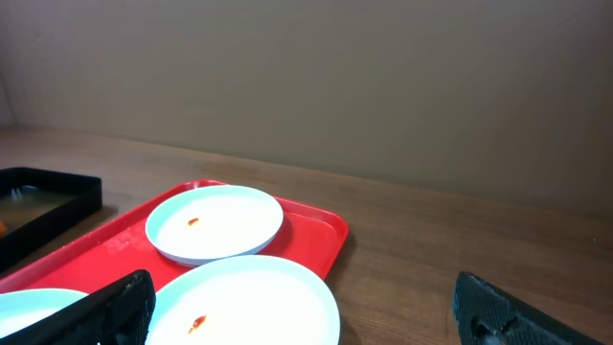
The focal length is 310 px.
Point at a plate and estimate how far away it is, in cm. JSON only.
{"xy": [217, 221], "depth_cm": 44.8}
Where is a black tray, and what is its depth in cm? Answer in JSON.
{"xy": [26, 238], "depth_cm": 36.4}
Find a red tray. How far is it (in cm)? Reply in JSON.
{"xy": [113, 250], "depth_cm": 38.6}
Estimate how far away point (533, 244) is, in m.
0.442
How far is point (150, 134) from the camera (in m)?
0.751
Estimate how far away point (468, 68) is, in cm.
51.3
